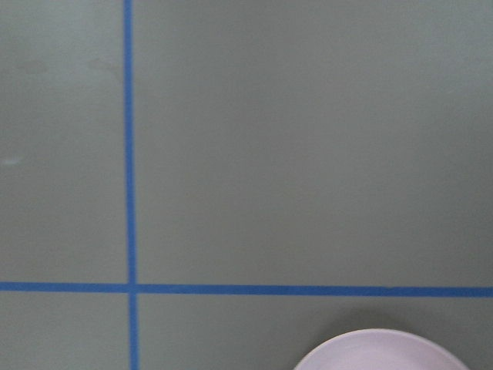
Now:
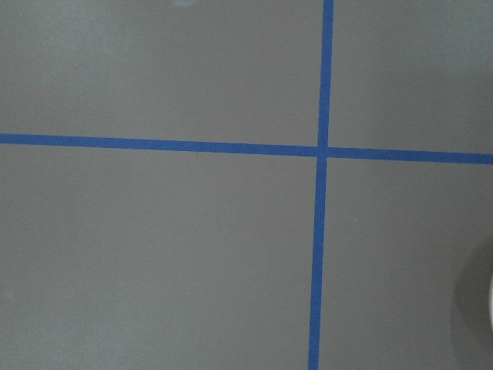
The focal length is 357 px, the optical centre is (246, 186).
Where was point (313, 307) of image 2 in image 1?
out of view
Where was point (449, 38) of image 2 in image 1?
[236, 182]
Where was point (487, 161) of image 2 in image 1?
[276, 293]
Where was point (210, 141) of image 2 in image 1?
[36, 281]
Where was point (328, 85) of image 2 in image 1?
[133, 228]
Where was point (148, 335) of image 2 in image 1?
out of view
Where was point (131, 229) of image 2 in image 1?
out of view
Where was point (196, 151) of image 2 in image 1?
[25, 291]
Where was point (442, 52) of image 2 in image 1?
[231, 195]
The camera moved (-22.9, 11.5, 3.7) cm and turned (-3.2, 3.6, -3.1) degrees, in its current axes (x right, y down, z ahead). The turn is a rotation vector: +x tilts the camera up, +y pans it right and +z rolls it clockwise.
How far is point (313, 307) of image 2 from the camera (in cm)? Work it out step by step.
Same point in image 1: out of view, so can't triangulate
Depth ≈ 34.6 cm
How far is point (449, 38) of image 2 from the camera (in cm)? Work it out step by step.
Same point in image 1: (236, 182)
Lens distortion: small
Without the rotation = (236, 182) rotated by (3.2, -3.6, 3.1) degrees = (214, 161)
Shift in x = 214 - 449 = -235 px
Pixels from centre = 214 - 246 = -32 px
Depth = (focal length · move right - pixels from centre · move ahead) / shift = (357 · (-22.9) - (-32) · 3.7) / (-235) = (-8175.3 - (-118.4)) / (-235) = -8056.9 / (-235) = 34.3 cm
